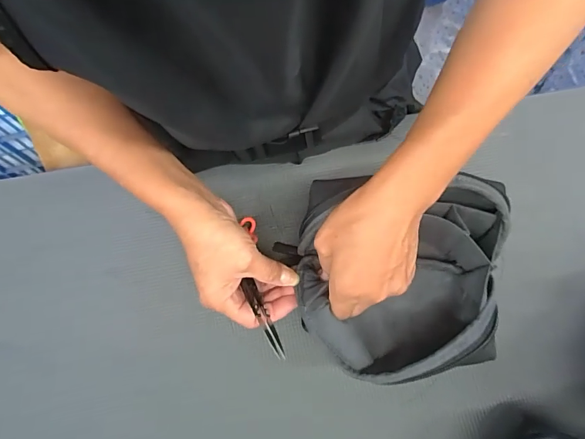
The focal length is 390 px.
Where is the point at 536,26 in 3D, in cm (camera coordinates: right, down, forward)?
(13.2, -10.5, 20.9)

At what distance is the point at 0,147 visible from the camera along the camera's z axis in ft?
3.352

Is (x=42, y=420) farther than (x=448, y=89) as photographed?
Yes

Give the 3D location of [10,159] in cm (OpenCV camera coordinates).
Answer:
(-80.1, -16.9, 109.6)

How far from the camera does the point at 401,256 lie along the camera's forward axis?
0.271 m

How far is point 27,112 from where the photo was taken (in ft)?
0.963

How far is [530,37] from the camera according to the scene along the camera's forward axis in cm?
21.1

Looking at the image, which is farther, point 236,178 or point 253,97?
point 236,178

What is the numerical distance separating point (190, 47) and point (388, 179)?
0.464 feet

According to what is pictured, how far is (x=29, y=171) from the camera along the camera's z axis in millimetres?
1179

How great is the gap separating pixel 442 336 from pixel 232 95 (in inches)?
9.91

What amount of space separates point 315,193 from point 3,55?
0.246 m

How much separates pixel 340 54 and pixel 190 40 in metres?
0.087

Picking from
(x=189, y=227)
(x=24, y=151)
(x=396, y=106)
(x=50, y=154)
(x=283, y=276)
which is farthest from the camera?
(x=24, y=151)

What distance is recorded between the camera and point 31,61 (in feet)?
0.647

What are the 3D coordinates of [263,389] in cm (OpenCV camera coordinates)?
(-4.0, 23.5, 53.1)

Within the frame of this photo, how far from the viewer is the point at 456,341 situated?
0.902 ft

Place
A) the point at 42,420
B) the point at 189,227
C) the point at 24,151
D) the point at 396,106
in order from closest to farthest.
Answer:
the point at 189,227 → the point at 396,106 → the point at 42,420 → the point at 24,151

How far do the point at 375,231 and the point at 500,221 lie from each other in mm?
109

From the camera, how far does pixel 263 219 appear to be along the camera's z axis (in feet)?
1.266

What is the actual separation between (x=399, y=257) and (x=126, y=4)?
0.217m

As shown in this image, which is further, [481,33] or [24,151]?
[24,151]

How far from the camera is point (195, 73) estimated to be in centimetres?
22.2
